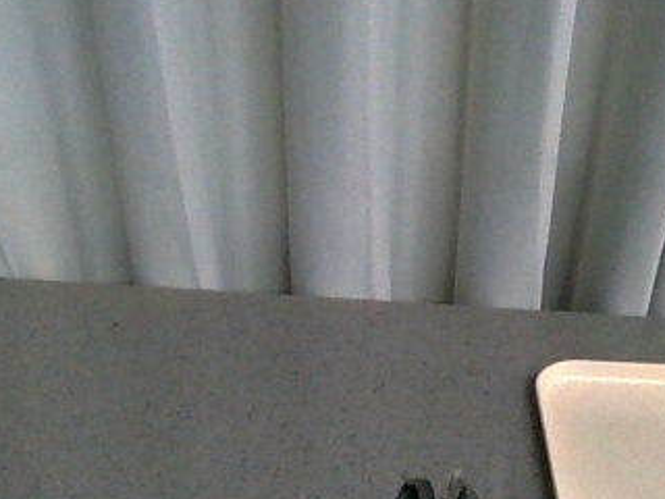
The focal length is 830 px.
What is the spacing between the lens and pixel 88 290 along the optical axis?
2.235 feet

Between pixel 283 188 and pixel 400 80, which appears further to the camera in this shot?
pixel 283 188

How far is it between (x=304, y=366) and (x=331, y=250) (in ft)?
0.34

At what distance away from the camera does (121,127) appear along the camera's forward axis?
613 mm

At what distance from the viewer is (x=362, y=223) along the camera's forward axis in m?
0.62

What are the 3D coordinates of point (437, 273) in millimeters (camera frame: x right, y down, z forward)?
(86, 20, 675)

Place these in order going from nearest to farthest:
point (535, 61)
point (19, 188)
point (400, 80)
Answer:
1. point (535, 61)
2. point (400, 80)
3. point (19, 188)

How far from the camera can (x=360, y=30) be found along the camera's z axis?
1.811 feet

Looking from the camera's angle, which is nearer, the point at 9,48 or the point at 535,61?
the point at 535,61

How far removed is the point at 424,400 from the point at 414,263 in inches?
6.28

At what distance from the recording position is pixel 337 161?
0.60m

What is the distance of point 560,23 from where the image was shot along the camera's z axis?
529 millimetres

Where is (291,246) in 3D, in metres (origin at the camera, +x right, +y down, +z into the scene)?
(-0.032, -0.001, 0.663)

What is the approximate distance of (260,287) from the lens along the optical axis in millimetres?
702

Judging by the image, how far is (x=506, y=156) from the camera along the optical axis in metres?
0.58

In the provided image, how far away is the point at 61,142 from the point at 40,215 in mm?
60

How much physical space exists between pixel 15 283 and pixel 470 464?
0.42 meters

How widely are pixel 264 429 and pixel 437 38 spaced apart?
29.3 cm

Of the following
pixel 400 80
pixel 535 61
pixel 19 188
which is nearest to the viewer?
pixel 535 61

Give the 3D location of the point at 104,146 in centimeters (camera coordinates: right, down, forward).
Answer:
(-17.3, -7.7, 64.8)

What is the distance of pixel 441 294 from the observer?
0.68m

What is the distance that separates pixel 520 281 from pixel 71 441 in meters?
0.34

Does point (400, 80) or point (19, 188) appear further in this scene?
point (19, 188)
